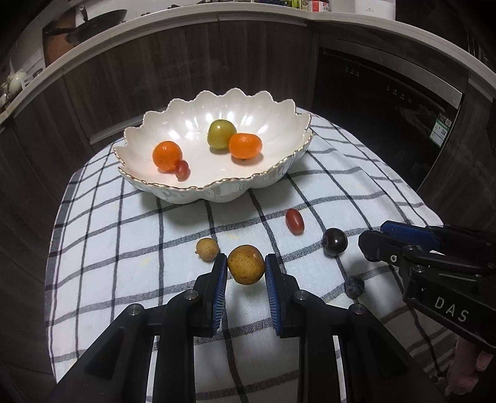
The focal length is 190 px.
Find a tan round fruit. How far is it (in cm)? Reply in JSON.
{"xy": [246, 264], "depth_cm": 11.0}
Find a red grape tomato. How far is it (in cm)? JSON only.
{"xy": [294, 221], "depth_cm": 19.5}
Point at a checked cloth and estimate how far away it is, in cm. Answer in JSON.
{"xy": [123, 248], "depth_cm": 19.0}
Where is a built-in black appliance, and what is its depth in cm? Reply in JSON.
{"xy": [387, 102], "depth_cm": 38.2}
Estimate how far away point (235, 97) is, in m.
0.324
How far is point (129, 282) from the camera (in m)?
0.164
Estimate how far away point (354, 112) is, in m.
0.537
